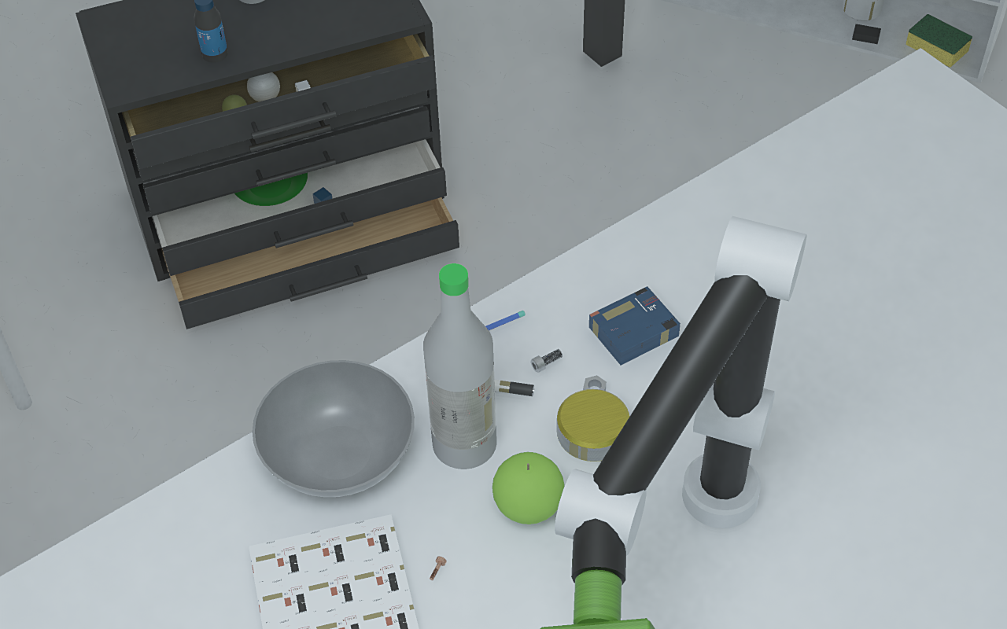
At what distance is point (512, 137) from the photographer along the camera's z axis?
122.89 inches

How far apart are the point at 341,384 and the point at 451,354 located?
9.46 inches

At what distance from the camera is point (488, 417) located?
1727 millimetres

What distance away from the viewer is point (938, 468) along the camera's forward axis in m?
1.77

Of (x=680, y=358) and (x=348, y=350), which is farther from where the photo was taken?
(x=348, y=350)

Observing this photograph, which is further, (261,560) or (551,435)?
(551,435)

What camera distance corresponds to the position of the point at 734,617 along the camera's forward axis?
1.65 meters

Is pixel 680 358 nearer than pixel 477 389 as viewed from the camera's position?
Yes

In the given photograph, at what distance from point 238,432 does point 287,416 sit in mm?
889

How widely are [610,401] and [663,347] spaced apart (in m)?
0.13

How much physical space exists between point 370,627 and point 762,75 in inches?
75.83

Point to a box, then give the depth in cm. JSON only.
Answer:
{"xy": [634, 325], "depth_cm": 187.8}

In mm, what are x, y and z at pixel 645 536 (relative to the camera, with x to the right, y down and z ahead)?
(159, 249, 1718)

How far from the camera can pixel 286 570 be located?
167.8 centimetres

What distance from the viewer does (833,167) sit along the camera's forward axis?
2083mm

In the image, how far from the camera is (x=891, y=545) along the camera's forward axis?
1.71 m

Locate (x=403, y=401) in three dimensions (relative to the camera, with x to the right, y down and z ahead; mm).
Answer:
(-116, 101, 1780)

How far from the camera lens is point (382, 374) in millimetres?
1796
